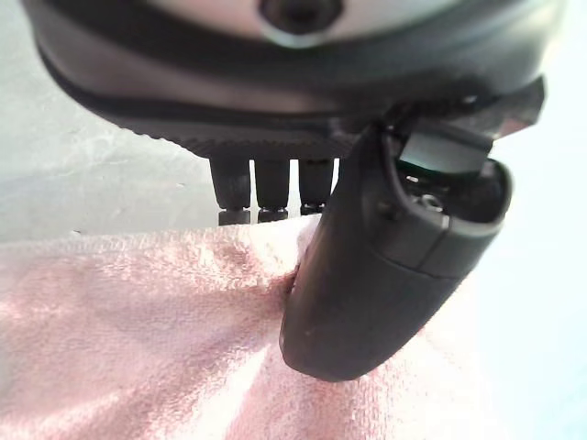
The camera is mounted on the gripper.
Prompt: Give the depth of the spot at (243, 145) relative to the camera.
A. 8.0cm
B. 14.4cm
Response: A

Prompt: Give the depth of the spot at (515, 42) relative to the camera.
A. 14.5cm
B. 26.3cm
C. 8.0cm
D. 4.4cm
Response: D

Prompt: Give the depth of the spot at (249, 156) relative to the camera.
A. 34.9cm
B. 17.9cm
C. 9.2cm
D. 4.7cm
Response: C

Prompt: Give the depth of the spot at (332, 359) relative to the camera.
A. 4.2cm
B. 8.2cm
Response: B

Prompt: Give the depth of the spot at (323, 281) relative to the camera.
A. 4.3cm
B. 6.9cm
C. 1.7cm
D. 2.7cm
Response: B

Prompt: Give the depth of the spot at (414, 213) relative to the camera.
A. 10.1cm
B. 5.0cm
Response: B

